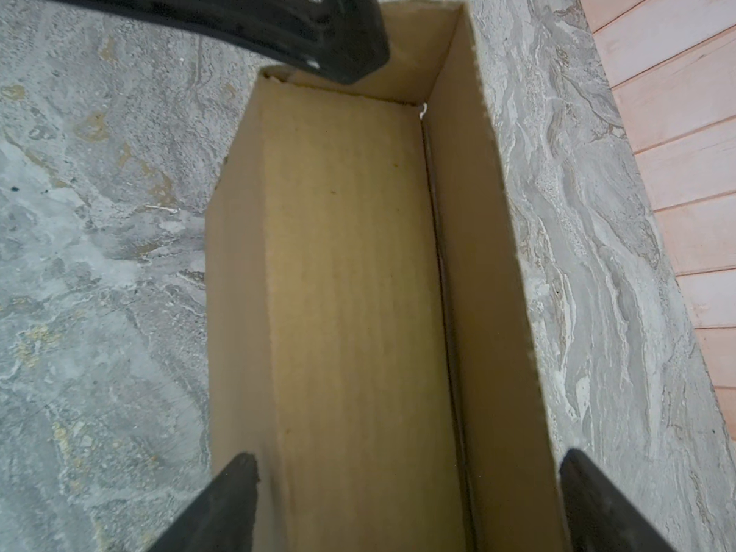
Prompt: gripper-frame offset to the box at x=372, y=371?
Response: 11 mm left, 13 mm up, 18 mm forward

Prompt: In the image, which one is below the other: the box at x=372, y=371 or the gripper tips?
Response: the gripper tips

